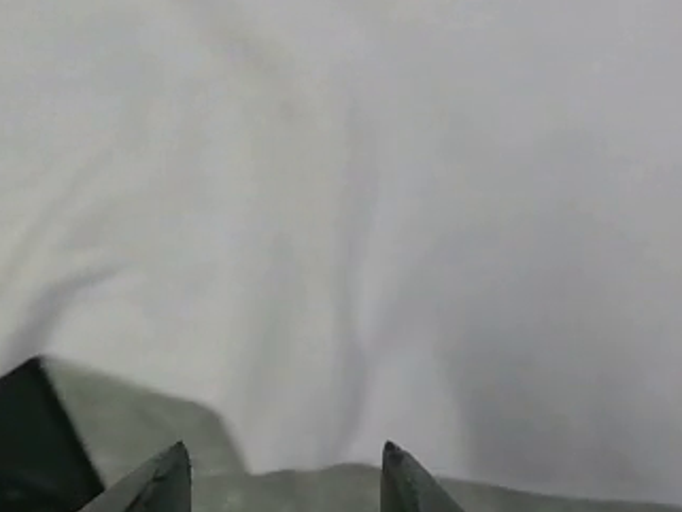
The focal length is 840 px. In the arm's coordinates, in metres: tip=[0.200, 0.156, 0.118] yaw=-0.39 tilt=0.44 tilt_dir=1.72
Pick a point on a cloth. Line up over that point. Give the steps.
Cloth: at (553, 175)
Going straight down, the gripper lands at: (386, 253)
Error right in the image ≈ 0.043 m
Error up in the image ≈ 0.026 m
Image right, in the arm's axes = (cos(yaw), sin(yaw)) = (cos(-0.39), sin(-0.39)) = (0.925, -0.380)
Image up, in the arm's axes = (-sin(yaw), cos(yaw)) = (0.380, 0.925)
Move = error right × image right + error up × image up = 0.043 × (0.925, -0.380) + 0.026 × (0.380, 0.925) = (0.050, 0.008) m
Target = tip + move = (0.200, 0.156) + (0.050, 0.008) = (0.250, 0.164) m
Distance to move = √(0.050² + 0.008²) = 0.051 m
Lined up already (within 0.02 m)? 0.051 ≥ 0.02, so no
